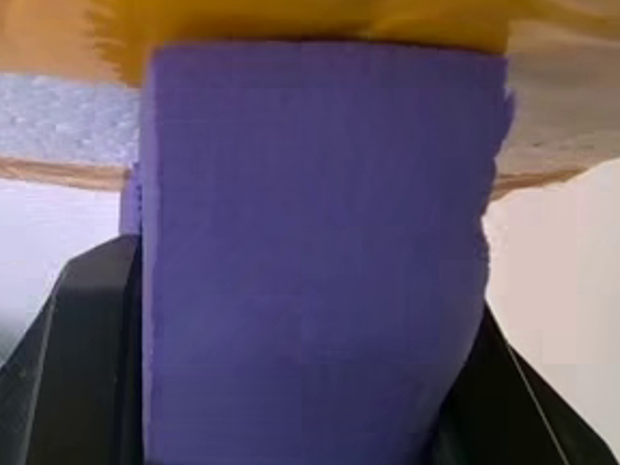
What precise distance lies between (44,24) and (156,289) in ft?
0.067

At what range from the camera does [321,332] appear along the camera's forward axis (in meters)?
0.063

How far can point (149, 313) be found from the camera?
0.061m

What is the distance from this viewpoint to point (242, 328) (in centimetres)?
6.2

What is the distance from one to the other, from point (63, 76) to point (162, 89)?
12 mm

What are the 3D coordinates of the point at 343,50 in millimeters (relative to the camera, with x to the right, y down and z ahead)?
(2, -12, 57)

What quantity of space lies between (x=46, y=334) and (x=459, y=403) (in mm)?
34

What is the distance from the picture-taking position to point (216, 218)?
0.059 m

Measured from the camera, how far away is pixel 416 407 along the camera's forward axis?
67 millimetres

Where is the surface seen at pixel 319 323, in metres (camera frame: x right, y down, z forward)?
(0.000, 0.007, 0.063)

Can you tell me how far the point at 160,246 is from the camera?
0.195 feet

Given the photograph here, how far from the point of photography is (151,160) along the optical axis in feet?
0.193

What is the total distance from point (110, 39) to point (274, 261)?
0.064 ft

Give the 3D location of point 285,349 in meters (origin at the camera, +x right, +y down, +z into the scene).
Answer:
(-0.002, 0.009, 0.063)

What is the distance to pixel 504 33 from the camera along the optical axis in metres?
0.058

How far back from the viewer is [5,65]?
6.4 centimetres
